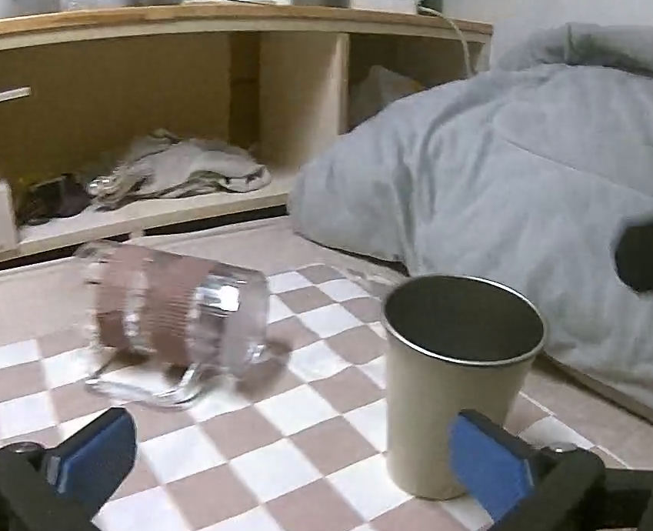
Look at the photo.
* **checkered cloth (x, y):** column 218, row 461
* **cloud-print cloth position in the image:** not in the image
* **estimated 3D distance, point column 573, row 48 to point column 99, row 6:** 0.771 meters
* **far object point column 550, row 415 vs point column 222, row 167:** point column 222, row 167
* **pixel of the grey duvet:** column 641, row 199
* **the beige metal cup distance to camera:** 0.240 meters
